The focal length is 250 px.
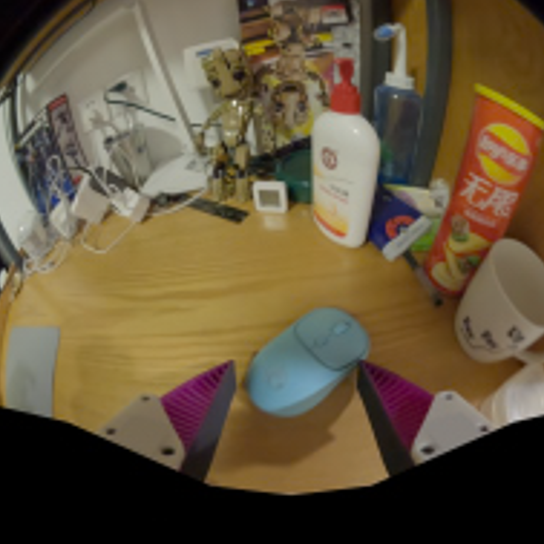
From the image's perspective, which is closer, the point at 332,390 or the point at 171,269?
the point at 332,390

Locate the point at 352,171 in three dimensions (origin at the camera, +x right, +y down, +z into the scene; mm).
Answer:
(71, -90, 204)

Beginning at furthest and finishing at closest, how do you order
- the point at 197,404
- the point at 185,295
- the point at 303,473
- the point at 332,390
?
the point at 185,295
the point at 332,390
the point at 303,473
the point at 197,404

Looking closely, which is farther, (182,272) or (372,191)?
(182,272)

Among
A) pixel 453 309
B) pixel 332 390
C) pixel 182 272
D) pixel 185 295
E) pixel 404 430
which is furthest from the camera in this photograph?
pixel 182 272

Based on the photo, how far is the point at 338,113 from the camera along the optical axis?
0.597 ft

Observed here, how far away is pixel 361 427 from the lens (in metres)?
0.16

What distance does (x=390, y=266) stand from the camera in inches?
10.23

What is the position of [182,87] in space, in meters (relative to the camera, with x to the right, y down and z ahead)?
(-0.177, -0.343, 0.355)

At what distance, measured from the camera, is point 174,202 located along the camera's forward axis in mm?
386

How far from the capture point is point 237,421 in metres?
0.18

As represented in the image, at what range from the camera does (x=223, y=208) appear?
0.36 meters

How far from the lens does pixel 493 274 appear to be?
13.3 cm

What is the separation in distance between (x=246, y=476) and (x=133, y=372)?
5.88 inches

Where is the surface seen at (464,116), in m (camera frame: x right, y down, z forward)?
(0.232, -0.191, 0.190)

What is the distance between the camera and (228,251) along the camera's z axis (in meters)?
0.30

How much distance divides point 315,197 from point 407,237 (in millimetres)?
116

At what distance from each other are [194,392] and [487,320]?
0.697 feet

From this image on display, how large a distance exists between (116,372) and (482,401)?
369 millimetres

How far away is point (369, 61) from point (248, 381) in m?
0.50

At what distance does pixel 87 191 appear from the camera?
350 mm

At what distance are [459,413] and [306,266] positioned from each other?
219 millimetres
